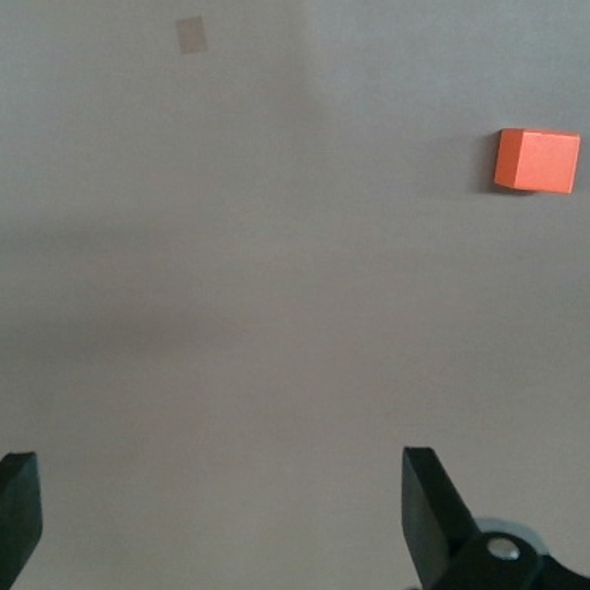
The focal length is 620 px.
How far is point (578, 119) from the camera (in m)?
0.539
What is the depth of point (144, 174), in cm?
55.0
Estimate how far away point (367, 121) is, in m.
0.540
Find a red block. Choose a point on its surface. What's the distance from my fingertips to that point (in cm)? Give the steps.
Where the fingertips would meet: pixel (224, 460), depth ≈ 16.4 cm
Red block: pixel (537, 158), depth ≈ 49.9 cm
Ahead = object depth − fingertip depth = 49.9 − 16.4 = 33.5 cm
Right of the fingertips ≈ 23.4 cm
Down from the fingertips ≈ -11.9 cm
Straight-line distance = √(ahead² + right² + down²) = √(33.5² + 23.4² + (-11.9)²) = 42.6 cm
